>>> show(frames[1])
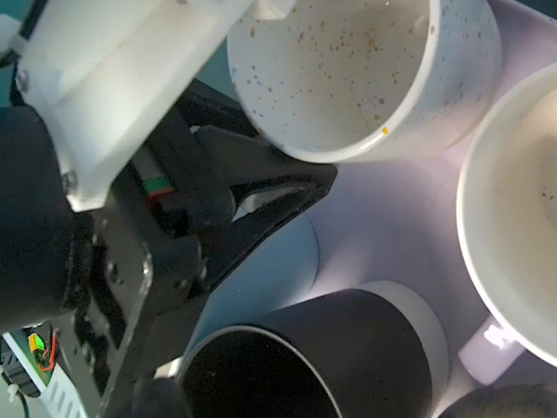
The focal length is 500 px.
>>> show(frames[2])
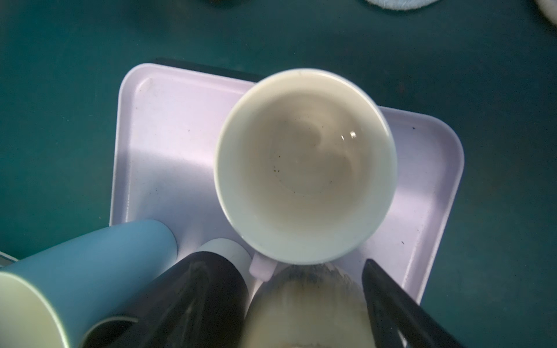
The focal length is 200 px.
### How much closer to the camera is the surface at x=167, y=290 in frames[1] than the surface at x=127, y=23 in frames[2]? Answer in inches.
2.0 in.

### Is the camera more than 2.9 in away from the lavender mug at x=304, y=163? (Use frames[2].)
Yes.

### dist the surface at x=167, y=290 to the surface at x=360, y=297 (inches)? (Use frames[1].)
About 4.2 in.

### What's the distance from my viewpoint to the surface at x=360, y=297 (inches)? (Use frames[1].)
About 9.1 in.

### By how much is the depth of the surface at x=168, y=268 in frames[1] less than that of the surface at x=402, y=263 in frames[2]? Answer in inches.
1.1 in.

